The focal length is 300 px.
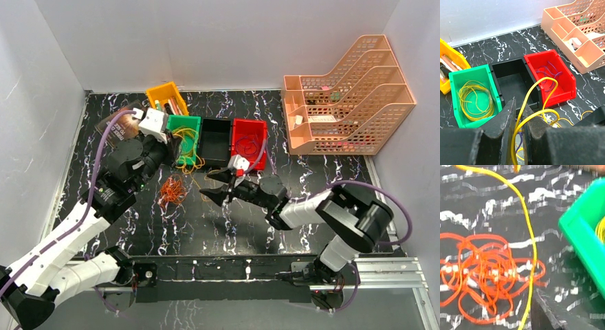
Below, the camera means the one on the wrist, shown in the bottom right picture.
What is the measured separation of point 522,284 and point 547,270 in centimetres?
3.6

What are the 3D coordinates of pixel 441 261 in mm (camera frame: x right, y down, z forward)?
(-100, 17, 362)

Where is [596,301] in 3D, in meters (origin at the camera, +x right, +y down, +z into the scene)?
(0.078, 0.058, 0.329)

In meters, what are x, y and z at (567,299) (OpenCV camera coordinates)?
(0.048, 0.056, 0.329)

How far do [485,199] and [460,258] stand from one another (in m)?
0.128

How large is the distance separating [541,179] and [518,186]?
0.043 meters

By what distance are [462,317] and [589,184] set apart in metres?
0.305

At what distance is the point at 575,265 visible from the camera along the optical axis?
0.366 meters

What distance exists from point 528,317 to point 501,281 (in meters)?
0.055

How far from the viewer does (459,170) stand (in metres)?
0.517

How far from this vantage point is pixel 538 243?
1.281 feet

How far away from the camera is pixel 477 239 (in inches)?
15.45

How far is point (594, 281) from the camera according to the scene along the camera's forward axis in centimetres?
31.4

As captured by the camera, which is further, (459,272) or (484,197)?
(484,197)

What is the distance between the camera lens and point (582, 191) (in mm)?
479

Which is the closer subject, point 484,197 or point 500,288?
point 500,288

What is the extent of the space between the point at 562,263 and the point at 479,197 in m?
0.177

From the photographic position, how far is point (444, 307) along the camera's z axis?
31.4cm

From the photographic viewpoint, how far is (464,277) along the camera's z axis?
0.345 m

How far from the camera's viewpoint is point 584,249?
13.14 inches
